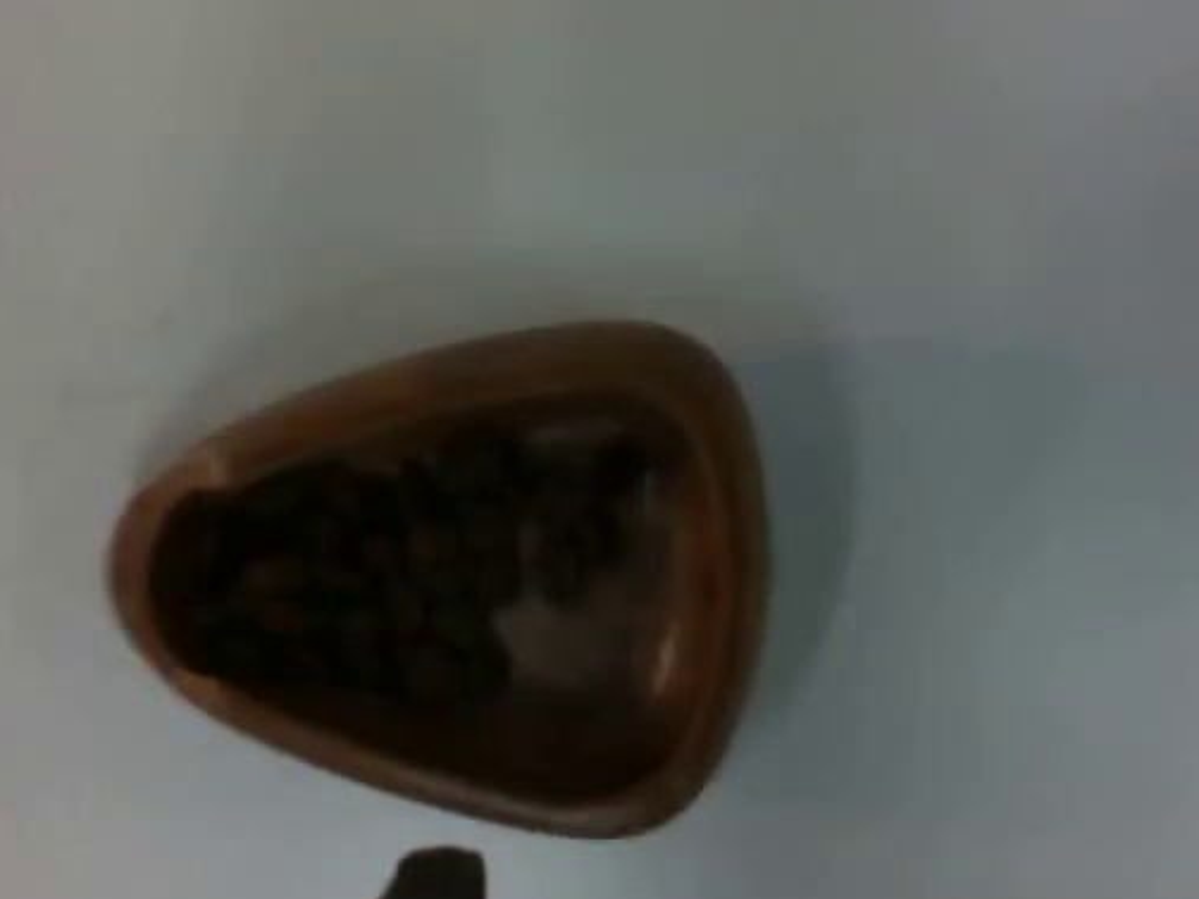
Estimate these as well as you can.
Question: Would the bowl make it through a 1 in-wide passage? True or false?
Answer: False.

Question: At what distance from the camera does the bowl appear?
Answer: About 8.8 in.

